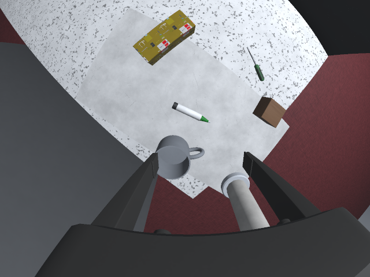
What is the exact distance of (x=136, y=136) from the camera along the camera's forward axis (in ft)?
1.361

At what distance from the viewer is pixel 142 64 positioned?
35.6cm

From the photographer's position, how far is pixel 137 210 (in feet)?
0.239

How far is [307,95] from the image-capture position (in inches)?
37.58

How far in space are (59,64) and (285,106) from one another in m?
0.689

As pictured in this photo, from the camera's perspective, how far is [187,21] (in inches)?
10.91

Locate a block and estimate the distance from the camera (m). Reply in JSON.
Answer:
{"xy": [269, 111], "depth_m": 0.340}

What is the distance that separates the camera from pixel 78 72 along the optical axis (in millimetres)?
354

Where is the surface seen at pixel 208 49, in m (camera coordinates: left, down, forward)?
(-0.058, -0.220, 0.347)

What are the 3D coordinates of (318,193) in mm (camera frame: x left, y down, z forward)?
(-1525, 629, 1278)

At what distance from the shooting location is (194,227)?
134.0 cm

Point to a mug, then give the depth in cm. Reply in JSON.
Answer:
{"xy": [175, 157], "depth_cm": 43.0}

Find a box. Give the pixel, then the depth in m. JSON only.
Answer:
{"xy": [164, 37], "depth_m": 0.289}

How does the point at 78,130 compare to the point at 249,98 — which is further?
the point at 78,130

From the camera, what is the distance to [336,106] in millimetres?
971

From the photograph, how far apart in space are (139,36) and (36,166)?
57.5cm

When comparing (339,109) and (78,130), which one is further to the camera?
(339,109)

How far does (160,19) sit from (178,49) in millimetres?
98

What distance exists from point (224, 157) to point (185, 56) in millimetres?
290

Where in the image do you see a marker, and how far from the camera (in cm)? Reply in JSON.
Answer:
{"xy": [189, 112], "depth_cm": 37.9}

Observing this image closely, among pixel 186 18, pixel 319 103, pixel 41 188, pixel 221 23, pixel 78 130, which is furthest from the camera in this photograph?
pixel 319 103

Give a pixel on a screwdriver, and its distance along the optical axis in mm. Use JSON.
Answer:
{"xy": [257, 68], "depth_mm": 348}
